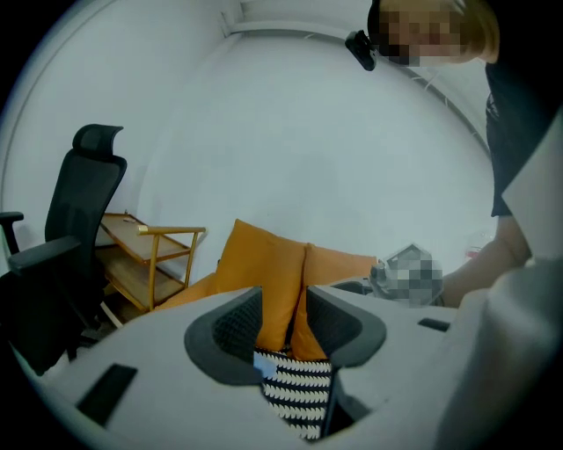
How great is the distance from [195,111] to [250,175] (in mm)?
677

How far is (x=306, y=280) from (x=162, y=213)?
0.92 m

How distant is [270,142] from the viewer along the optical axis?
64.5 centimetres

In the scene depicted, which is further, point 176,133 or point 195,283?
point 176,133

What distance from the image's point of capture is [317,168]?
2.092 feet

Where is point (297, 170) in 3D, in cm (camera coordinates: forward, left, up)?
(64.1, -7.5, 26.8)

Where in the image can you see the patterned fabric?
[295, 387]

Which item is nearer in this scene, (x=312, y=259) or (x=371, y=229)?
(x=312, y=259)

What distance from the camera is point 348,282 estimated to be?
22.0cm

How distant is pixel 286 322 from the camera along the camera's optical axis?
1.496 ft

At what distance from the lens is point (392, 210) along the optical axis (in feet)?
2.03

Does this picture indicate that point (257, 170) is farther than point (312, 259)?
Yes

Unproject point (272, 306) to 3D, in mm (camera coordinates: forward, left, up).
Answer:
(460, 41, -319)

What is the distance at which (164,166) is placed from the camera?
2.171 ft

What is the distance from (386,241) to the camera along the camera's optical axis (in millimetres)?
620

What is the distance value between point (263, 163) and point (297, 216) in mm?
327

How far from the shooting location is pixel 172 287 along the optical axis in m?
0.52

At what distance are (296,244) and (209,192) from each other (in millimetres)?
530
